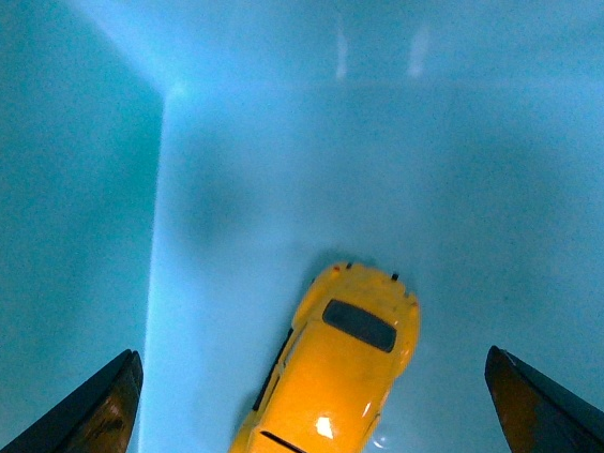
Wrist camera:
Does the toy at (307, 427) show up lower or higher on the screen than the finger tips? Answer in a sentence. The toy at (307, 427) is lower in the picture.
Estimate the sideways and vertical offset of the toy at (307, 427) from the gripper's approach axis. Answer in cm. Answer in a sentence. The in-plane displacement from the gripper axis to the toy at (307, 427) amounts to 0.4 cm to the right and 4.9 cm down.
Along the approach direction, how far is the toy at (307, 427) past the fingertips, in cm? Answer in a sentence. Only counting the approach direction, the toy at (307, 427) is forward of the fingertip plane by 1.8 cm.
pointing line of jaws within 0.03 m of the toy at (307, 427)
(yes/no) No
